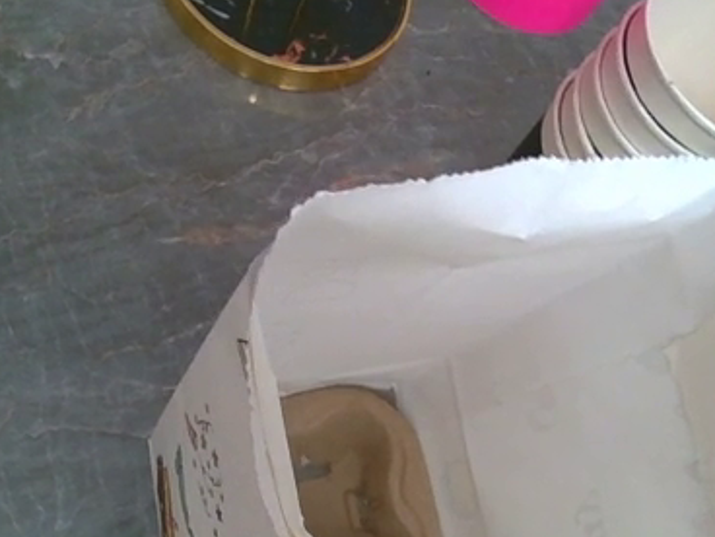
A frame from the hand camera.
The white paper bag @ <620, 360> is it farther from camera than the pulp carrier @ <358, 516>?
no

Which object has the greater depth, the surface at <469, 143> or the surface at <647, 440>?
surface at <469, 143>

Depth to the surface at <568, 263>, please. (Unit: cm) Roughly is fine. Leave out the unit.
20

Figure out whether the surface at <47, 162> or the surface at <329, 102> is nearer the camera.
surface at <47, 162>

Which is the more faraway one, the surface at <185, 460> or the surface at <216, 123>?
surface at <216, 123>

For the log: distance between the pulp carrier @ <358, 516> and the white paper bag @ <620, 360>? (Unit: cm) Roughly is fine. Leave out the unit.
18

